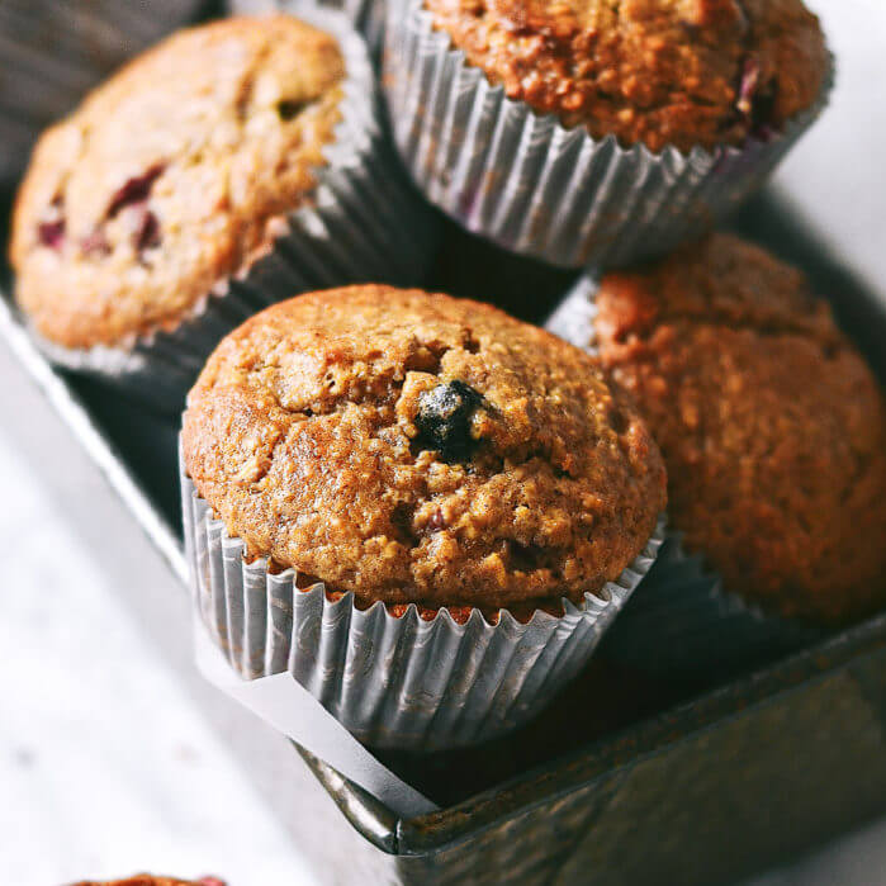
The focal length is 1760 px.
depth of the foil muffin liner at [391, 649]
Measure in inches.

9.9 inches or so.

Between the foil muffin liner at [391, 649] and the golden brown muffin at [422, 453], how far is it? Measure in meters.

Approximately 0.029 meters.

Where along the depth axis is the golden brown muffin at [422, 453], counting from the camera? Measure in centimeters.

About 25.5 centimeters from the camera.

